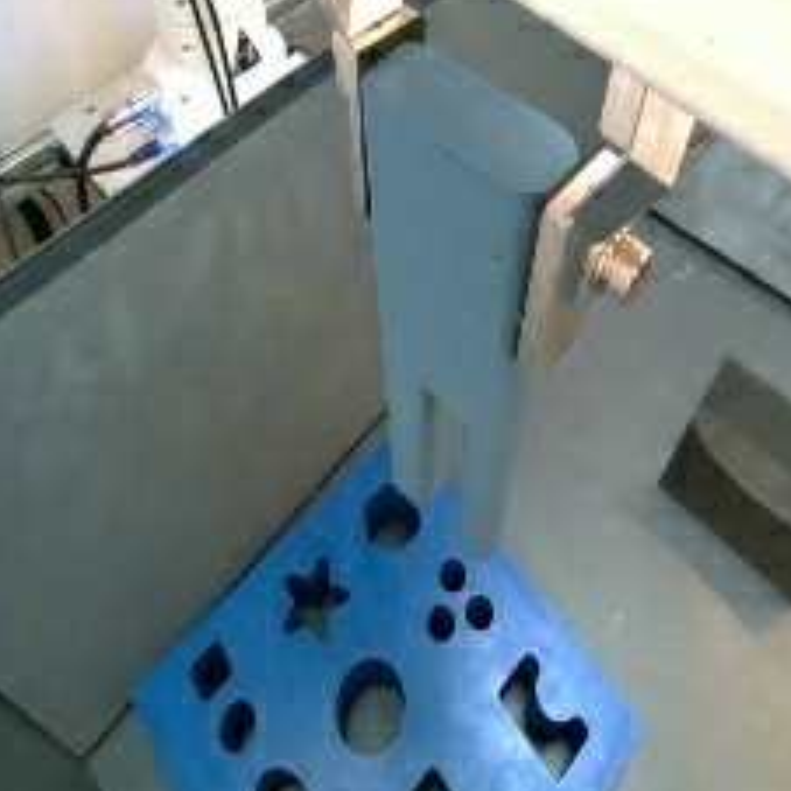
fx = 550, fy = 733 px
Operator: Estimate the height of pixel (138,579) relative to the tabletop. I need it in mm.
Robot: Approximately 41 mm.
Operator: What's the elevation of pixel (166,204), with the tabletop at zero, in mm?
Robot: Approximately 157 mm.
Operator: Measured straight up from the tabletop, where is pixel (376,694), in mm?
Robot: Approximately 0 mm.
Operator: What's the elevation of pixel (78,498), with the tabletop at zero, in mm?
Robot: Approximately 87 mm.
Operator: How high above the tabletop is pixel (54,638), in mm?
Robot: Approximately 49 mm.
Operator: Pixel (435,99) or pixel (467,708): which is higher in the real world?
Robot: Pixel (435,99).
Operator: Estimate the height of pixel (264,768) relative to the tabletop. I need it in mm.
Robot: Approximately 48 mm.
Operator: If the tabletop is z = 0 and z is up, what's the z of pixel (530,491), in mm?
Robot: Approximately 0 mm.
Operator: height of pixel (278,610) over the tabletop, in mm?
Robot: Approximately 47 mm.
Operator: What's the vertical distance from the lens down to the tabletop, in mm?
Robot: Approximately 415 mm.
